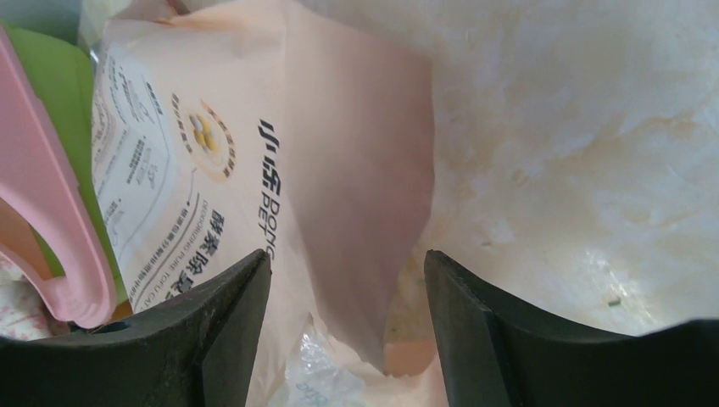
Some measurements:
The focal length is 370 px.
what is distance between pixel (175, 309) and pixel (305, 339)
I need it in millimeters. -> 96mm
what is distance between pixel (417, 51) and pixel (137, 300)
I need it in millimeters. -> 209mm
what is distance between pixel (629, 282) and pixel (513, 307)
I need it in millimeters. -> 113mm
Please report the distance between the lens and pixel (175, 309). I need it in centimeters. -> 8.6cm
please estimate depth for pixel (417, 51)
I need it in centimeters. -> 19.7cm
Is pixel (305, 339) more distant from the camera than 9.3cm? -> Yes
